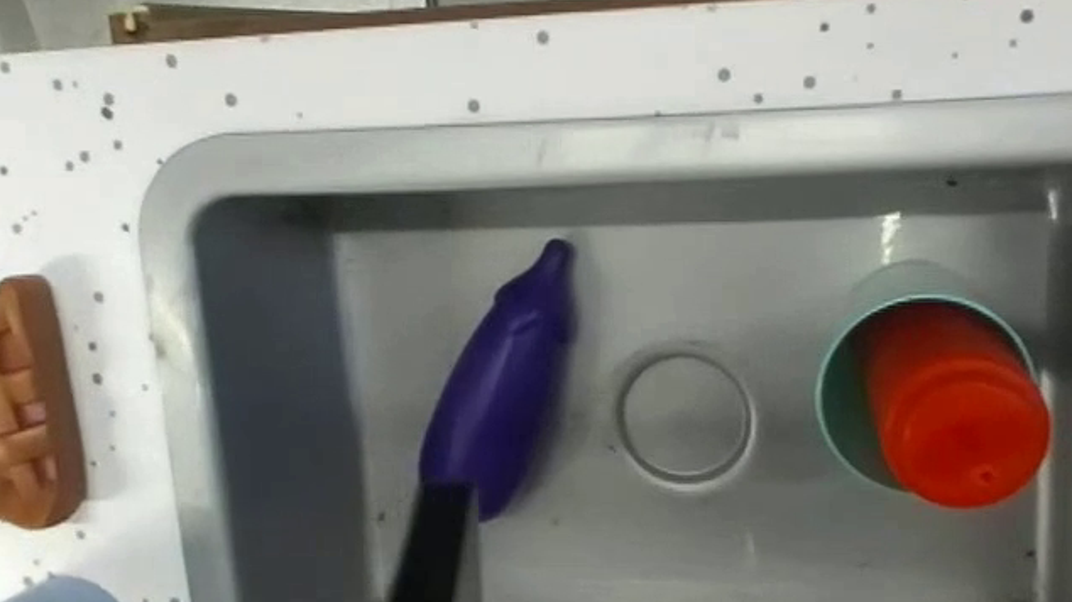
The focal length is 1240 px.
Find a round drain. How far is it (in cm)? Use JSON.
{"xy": [685, 416], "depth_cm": 37.0}
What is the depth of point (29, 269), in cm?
33.5
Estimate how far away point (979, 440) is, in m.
0.24
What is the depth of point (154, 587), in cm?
35.4
